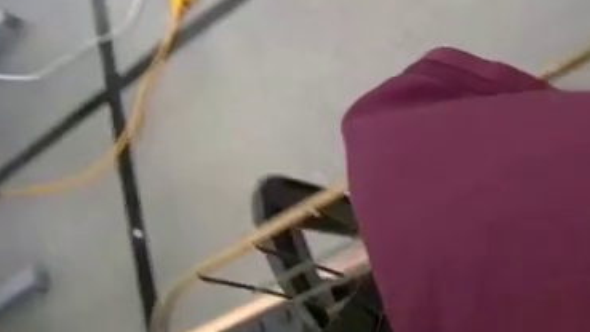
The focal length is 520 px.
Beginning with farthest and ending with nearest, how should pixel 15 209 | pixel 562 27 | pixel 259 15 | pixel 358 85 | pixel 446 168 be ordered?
pixel 15 209, pixel 259 15, pixel 358 85, pixel 562 27, pixel 446 168

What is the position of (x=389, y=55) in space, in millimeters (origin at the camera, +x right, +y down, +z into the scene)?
(255, -299, 1368)

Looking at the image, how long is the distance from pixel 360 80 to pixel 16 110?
174.0 centimetres

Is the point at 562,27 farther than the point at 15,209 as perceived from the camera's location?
No

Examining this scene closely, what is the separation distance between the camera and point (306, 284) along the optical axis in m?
0.289

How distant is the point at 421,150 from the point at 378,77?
1.327 metres

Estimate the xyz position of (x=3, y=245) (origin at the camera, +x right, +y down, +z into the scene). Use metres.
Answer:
(-1.163, 0.321, 2.286)

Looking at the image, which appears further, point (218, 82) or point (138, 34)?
point (138, 34)

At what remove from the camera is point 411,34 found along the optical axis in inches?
52.75

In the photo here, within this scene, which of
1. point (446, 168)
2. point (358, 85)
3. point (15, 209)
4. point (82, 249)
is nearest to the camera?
point (446, 168)

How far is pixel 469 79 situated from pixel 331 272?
0.626ft

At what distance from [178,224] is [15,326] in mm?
885

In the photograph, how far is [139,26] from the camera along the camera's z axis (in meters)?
2.056

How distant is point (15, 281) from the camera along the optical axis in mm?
2084

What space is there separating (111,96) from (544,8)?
157.6 centimetres

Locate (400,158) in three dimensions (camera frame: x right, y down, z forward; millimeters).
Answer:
(18, -1, 86)

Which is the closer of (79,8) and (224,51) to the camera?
(224,51)

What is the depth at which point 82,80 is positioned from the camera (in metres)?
2.208

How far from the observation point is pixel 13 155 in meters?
2.389

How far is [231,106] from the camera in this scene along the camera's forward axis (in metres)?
1.683

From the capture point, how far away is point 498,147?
75 millimetres

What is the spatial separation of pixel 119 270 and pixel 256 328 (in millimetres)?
1636

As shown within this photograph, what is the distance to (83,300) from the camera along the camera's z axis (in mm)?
1907
